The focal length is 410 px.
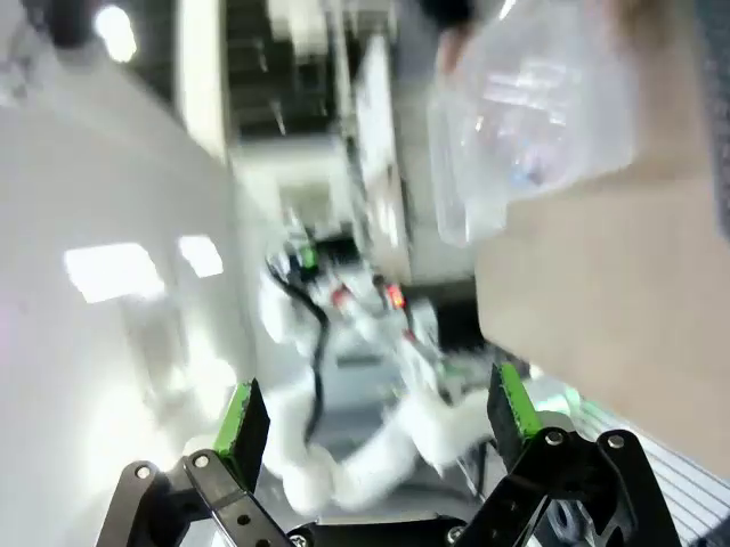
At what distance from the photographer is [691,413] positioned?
1.225 ft

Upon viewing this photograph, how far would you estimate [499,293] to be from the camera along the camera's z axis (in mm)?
975

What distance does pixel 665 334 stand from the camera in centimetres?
42.6

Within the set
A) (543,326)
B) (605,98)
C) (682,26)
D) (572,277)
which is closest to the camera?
(682,26)

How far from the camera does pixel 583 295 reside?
61.4 cm

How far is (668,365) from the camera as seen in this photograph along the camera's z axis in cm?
41.9

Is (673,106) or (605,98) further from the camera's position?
(605,98)

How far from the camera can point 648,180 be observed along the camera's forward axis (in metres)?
0.432

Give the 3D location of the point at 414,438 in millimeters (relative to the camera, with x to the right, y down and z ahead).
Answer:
(101, 360, 900)

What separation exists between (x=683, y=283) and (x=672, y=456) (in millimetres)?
227

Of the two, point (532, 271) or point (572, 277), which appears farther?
point (532, 271)

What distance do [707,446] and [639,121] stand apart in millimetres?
413

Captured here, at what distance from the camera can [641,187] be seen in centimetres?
44.9

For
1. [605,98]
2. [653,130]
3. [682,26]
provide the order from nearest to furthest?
1. [682,26]
2. [653,130]
3. [605,98]

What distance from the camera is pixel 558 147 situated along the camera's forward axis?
58.0 cm

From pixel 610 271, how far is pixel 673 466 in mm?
295

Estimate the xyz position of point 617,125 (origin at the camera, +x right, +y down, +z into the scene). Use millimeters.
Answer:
(341, -215, 472)

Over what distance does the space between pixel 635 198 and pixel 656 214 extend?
0.044m

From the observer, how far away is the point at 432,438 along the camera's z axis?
2.813 ft

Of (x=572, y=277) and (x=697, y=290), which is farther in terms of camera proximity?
(x=572, y=277)

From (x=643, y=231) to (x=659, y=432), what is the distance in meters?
0.270

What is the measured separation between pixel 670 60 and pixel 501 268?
650 millimetres

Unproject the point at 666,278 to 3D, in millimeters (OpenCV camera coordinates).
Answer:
(368, -3, 422)
